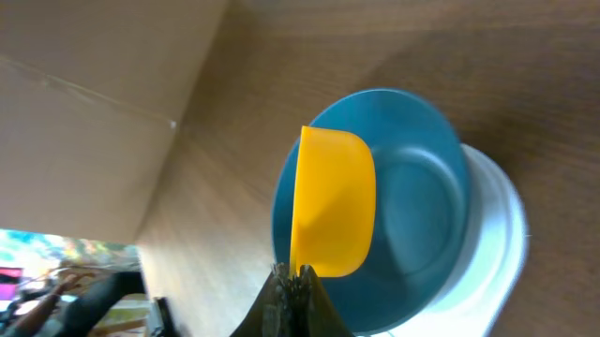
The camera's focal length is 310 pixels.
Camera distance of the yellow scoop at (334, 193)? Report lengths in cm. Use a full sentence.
The estimated depth of the yellow scoop at (334, 193) from the camera is 10.6 cm.

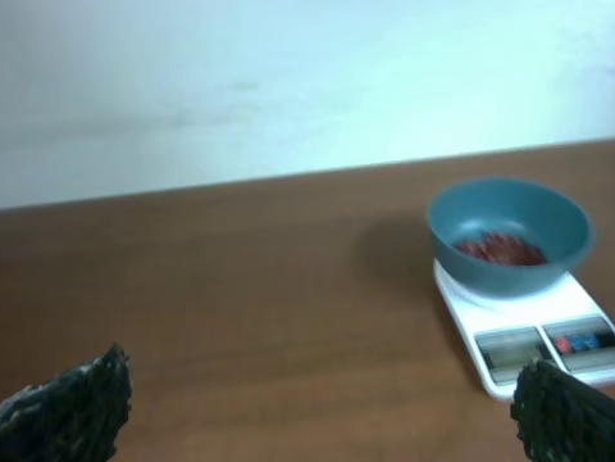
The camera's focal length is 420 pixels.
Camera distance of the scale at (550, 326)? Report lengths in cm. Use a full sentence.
The estimated depth of the scale at (550, 326) from the camera is 43.2 cm.

